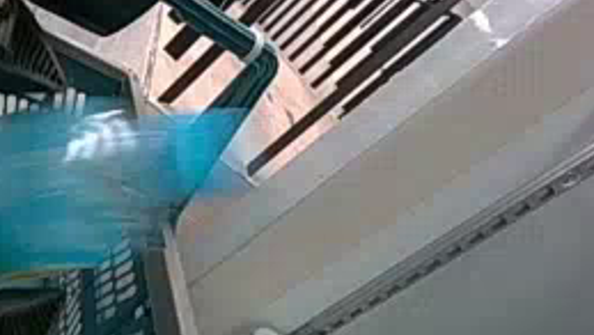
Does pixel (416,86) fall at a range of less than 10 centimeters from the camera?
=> No.
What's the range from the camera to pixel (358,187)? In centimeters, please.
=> 26.8 centimeters.
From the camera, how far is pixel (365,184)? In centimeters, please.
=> 26.8 centimeters.
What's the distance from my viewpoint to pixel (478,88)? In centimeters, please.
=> 24.6 centimeters.
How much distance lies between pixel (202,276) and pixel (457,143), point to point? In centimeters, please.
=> 15.6 centimeters.
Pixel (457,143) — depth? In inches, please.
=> 10.3 inches.
